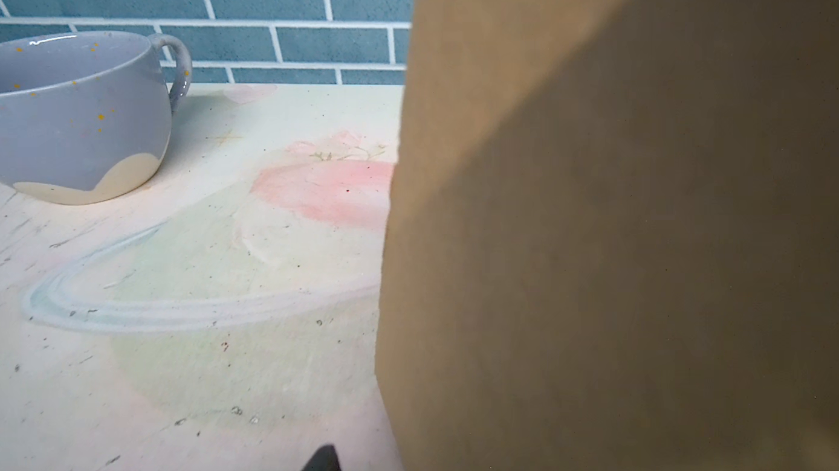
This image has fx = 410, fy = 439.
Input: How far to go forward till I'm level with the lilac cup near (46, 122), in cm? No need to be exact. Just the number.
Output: 16
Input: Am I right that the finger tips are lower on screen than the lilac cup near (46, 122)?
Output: yes
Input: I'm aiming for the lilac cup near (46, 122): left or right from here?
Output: left
